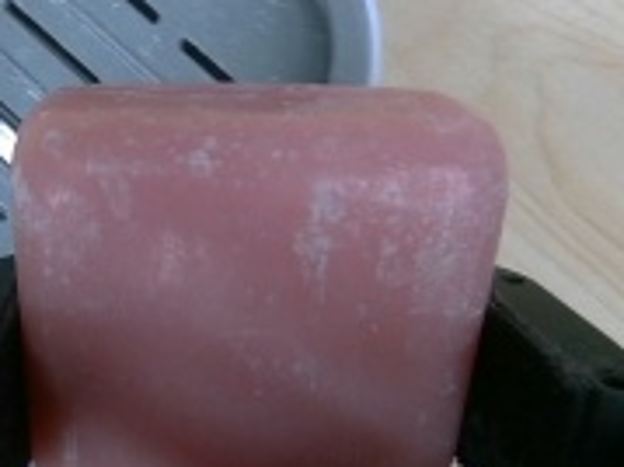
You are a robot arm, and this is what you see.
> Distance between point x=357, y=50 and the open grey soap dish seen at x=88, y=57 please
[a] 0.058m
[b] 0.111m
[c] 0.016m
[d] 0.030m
[a] 0.058m
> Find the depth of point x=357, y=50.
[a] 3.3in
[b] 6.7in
[b] 6.7in
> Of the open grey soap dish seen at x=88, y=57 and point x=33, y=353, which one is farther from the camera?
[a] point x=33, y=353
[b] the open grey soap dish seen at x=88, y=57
[b] the open grey soap dish seen at x=88, y=57
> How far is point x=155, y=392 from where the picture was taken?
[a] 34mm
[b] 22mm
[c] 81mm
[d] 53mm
[c] 81mm
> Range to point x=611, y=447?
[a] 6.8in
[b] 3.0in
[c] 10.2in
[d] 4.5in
[b] 3.0in
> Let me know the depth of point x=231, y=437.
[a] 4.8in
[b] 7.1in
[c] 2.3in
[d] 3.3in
[d] 3.3in
